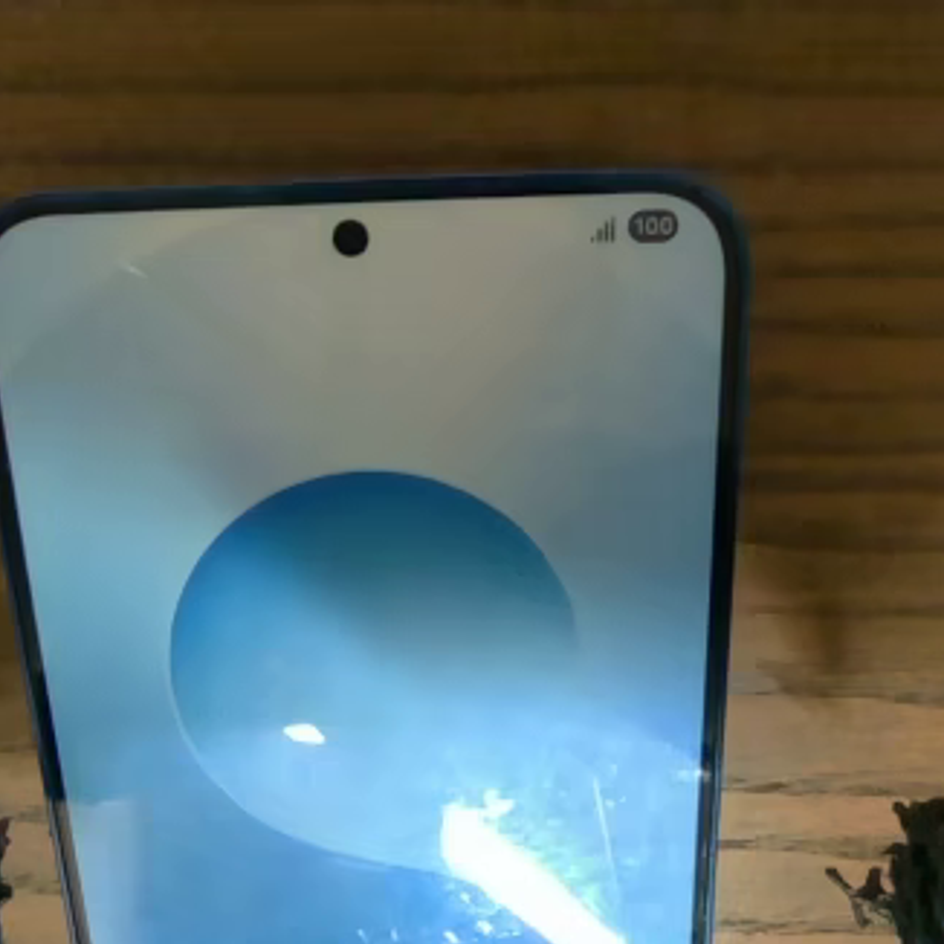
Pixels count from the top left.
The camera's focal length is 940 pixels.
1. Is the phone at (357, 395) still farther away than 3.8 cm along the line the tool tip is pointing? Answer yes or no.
No.
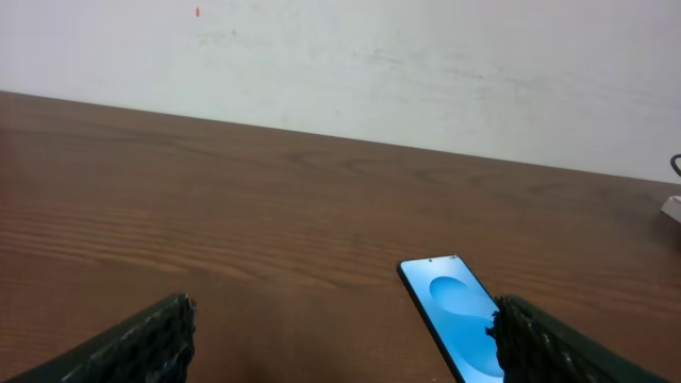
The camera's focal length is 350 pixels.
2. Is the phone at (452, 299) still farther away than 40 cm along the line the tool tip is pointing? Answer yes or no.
No.
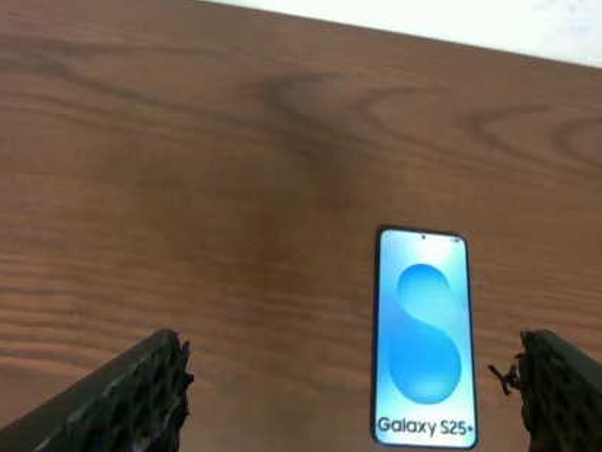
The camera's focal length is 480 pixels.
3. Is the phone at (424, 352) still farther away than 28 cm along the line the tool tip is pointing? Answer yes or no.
No.
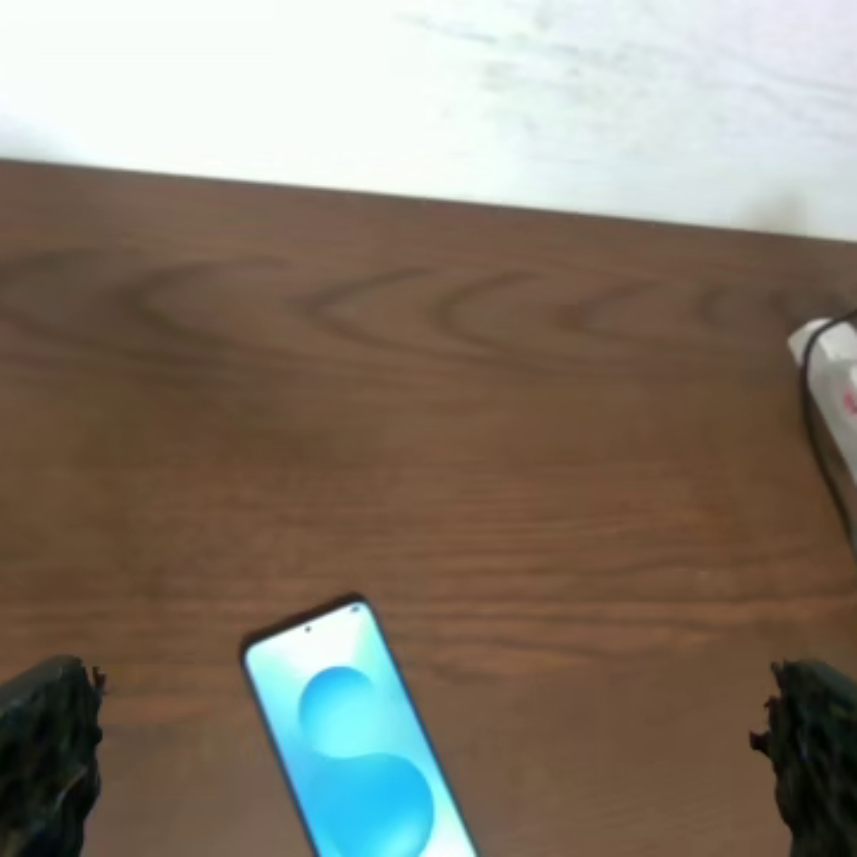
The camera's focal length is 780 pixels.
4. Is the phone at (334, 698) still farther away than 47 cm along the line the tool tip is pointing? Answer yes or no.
No.
